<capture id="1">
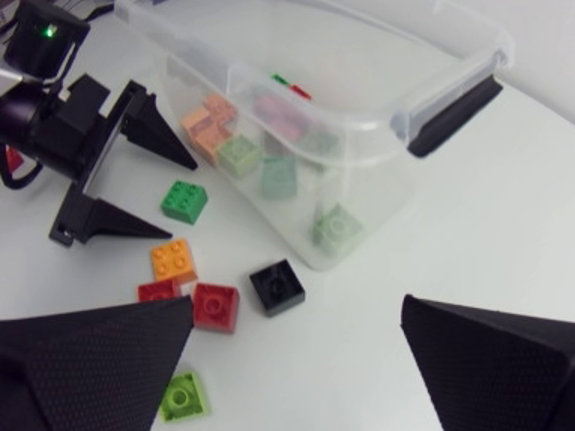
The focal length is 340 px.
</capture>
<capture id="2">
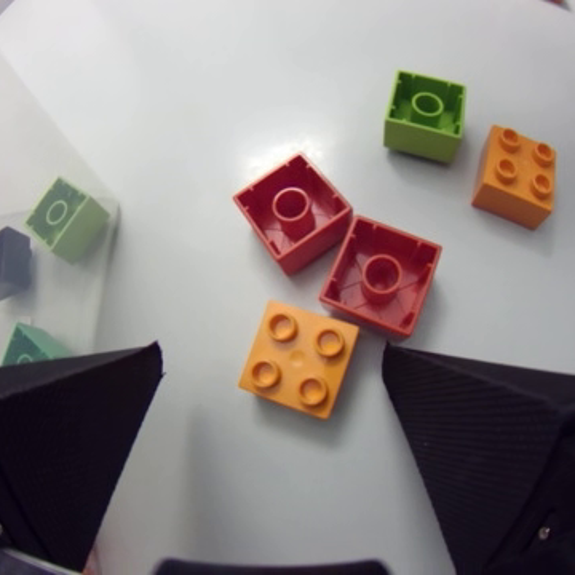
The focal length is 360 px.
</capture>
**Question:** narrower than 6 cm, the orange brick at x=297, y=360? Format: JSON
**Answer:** {"result": true}

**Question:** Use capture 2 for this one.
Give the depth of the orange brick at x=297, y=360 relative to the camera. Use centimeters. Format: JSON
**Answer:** {"result_cm": 11.2}

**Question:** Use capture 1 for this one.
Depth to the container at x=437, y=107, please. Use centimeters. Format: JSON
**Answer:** {"result_cm": 14.2}

